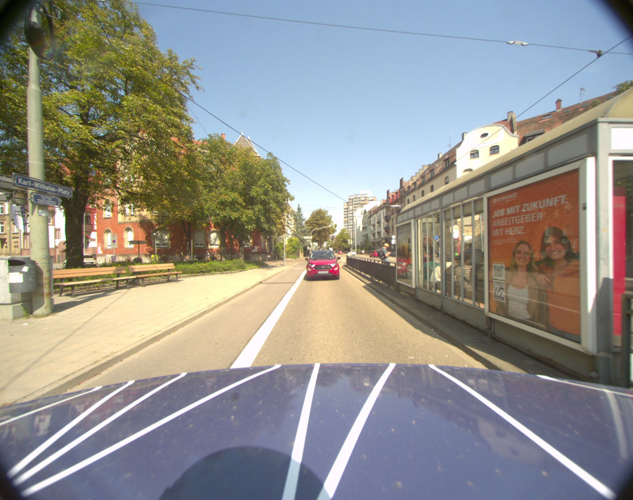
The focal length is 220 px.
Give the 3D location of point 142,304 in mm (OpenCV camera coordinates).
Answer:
(-5343, 1582, 6768)

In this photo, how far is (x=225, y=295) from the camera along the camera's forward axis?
8.33 m

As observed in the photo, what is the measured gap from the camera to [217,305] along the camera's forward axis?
691cm

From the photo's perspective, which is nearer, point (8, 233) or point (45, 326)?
point (45, 326)

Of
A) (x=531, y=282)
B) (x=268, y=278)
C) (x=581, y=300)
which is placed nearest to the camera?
(x=581, y=300)

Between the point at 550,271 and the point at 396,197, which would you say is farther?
the point at 396,197

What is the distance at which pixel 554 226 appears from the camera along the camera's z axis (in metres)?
2.38

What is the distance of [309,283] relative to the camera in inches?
450

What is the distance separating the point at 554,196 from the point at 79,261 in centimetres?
1743

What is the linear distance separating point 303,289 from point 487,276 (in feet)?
23.7

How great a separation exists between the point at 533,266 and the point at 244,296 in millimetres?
8245

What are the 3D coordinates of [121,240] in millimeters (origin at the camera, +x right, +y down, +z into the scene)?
(-24508, -1496, 27678)

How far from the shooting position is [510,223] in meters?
2.91

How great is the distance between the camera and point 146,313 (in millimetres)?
5884

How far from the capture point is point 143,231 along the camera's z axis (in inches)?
1041

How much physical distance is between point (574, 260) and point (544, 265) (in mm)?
352

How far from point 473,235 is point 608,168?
5.75ft

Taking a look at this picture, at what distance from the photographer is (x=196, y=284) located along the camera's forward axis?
10717mm

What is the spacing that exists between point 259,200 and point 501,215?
1642 centimetres

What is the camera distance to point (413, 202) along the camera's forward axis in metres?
50.2

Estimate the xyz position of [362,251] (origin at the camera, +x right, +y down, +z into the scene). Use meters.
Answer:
(15.74, -0.24, 77.89)

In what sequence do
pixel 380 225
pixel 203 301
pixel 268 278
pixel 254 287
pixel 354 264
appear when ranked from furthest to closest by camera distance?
pixel 380 225, pixel 354 264, pixel 268 278, pixel 254 287, pixel 203 301

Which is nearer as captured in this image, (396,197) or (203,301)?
(203,301)
